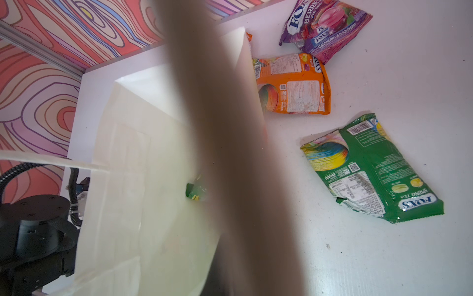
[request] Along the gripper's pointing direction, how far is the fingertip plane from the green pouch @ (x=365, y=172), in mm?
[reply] About 149 mm
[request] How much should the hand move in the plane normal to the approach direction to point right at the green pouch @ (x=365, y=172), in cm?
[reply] Right by 21.8 cm, down by 6.0 cm
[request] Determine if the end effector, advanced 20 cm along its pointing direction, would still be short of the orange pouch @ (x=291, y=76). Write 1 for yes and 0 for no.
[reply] 1
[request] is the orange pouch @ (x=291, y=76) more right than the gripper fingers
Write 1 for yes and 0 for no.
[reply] 1
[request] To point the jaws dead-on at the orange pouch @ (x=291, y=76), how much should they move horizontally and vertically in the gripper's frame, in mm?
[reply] Right by 132 mm, up by 57 mm
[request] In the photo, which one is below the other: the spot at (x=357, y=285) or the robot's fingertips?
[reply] The spot at (x=357, y=285)
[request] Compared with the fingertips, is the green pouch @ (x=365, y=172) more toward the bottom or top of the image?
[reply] Top
